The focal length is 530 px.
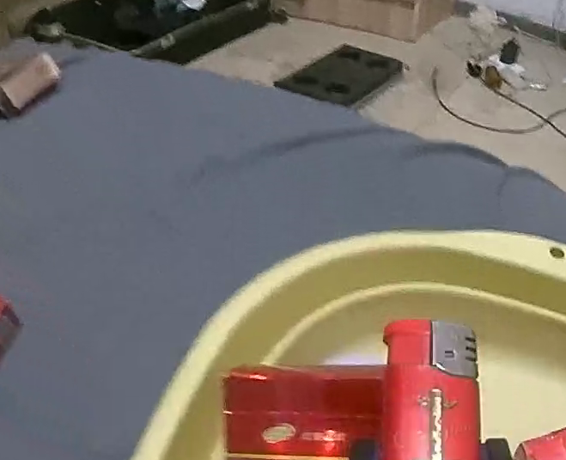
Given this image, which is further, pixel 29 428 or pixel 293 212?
pixel 293 212

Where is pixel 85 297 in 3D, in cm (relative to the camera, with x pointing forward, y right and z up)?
(26.7, -10.6, -3.1)

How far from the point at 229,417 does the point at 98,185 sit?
0.702 feet

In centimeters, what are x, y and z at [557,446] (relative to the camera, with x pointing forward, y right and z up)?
(11.3, 6.8, -5.4)

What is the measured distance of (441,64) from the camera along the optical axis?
1460 mm

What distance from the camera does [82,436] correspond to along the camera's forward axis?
8.43 inches

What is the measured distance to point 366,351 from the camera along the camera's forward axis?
0.745 ft

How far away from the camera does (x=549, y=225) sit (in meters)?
0.288

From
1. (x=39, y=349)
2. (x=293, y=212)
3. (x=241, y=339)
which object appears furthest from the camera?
(x=293, y=212)

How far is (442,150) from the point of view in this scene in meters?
0.334

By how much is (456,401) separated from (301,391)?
0.066 metres

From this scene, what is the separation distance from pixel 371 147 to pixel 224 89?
13.6 centimetres

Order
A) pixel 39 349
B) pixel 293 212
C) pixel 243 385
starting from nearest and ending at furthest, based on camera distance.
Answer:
pixel 243 385
pixel 39 349
pixel 293 212

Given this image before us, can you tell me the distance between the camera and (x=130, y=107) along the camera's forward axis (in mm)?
392

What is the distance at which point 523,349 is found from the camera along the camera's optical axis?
0.713 feet

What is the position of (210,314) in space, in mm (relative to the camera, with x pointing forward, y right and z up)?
(253, -35, -39)

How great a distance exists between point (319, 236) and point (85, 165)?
174 millimetres

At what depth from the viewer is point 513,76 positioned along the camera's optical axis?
1393 millimetres

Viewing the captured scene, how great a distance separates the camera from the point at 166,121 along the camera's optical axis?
374 mm

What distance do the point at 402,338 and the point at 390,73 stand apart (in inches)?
51.49

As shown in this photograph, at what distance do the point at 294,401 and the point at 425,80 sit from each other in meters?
1.357

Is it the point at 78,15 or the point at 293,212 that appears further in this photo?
the point at 78,15

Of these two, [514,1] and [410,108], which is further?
[514,1]
